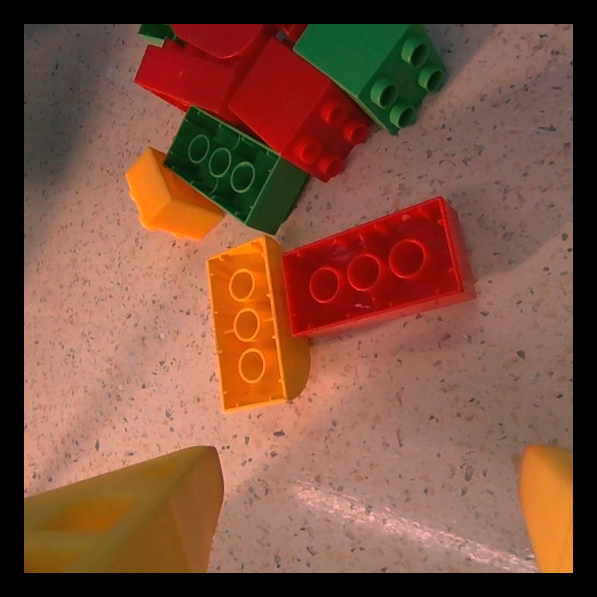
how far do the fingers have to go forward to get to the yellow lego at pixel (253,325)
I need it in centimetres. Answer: 8.5 centimetres
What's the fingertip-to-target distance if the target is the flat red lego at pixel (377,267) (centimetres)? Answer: 7.6 centimetres
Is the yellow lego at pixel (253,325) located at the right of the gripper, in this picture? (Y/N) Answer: N
